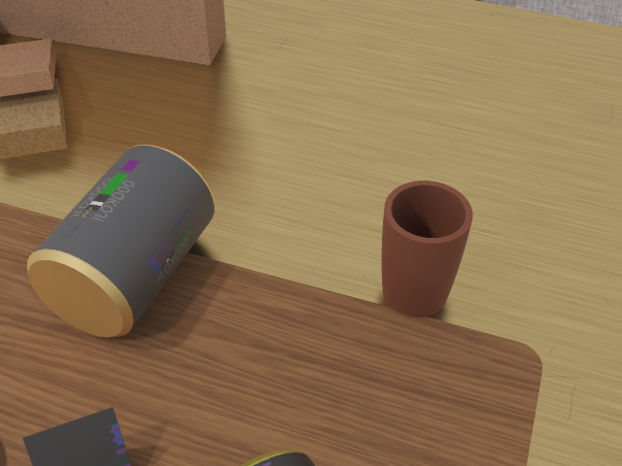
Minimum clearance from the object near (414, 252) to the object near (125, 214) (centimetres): 11.6
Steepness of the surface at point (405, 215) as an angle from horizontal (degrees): 88
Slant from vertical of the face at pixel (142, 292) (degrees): 8
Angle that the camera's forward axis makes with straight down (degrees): 43
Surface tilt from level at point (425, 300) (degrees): 85
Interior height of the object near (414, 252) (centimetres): 7.4
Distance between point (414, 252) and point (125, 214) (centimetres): 17.4
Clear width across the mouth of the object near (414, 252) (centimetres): 4.4
